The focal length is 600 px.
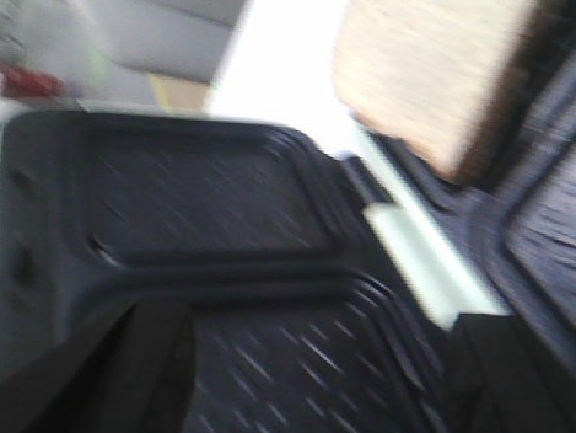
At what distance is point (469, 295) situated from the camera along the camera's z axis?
0.847 ft

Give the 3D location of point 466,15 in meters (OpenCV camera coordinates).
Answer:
(0.079, -0.089, 0.265)

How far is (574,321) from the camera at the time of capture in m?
0.219

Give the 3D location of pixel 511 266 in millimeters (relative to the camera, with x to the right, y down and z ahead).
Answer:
(93, 21, 247)

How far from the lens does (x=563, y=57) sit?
23.7 centimetres

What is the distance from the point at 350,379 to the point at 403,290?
56 millimetres

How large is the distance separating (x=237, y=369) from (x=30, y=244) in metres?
0.090

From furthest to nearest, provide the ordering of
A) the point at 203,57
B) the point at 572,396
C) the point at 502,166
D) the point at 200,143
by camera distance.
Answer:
1. the point at 203,57
2. the point at 200,143
3. the point at 502,166
4. the point at 572,396

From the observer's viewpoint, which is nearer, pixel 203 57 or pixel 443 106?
pixel 443 106

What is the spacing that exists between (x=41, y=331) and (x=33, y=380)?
12.8 centimetres

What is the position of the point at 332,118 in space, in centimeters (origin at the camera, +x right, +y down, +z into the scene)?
(3.6, -7.9, 48.4)

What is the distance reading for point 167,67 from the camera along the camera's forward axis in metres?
1.171

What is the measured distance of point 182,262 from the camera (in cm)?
23.8

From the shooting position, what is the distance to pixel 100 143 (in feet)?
0.921

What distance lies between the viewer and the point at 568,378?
0.297ft

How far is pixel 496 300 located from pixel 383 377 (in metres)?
0.061

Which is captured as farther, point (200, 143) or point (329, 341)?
point (200, 143)

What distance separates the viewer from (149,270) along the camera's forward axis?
0.229 meters

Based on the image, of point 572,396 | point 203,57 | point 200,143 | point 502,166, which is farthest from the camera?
point 203,57

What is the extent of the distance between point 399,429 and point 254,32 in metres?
0.515

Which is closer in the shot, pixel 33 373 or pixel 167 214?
pixel 33 373

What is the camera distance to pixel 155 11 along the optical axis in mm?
1167
